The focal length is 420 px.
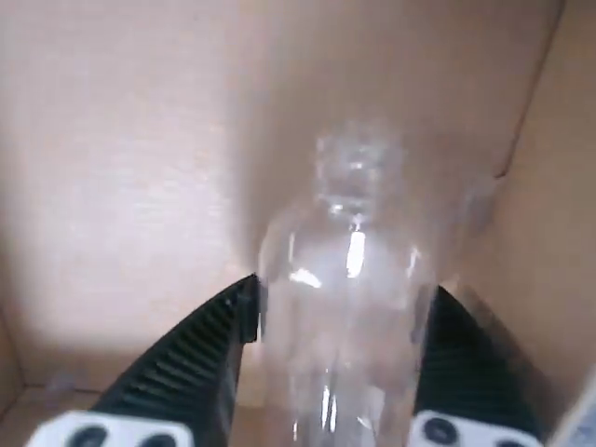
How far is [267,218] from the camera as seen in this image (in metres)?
0.133

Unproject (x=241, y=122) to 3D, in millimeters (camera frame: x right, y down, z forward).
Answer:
(-19, -29, 121)

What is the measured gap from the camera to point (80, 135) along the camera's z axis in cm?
12.3

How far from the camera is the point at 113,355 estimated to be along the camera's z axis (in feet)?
0.535

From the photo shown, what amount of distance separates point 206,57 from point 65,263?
0.283 ft

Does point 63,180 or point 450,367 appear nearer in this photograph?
point 450,367

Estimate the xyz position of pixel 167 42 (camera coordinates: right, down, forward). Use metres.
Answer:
(-0.037, -0.048, 0.111)

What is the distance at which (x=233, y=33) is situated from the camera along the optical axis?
110 millimetres

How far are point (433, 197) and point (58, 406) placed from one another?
160 mm

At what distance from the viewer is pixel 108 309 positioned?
0.504 feet

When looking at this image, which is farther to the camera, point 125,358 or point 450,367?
point 125,358

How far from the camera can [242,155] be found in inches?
4.97

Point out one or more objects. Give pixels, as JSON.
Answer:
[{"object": "clear bottle", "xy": [354, 252]}]

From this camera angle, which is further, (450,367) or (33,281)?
(33,281)

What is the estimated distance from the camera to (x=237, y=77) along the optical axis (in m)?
0.115

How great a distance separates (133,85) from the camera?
117 millimetres

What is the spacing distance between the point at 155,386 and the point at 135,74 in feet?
0.266

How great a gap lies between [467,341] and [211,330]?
0.206 feet
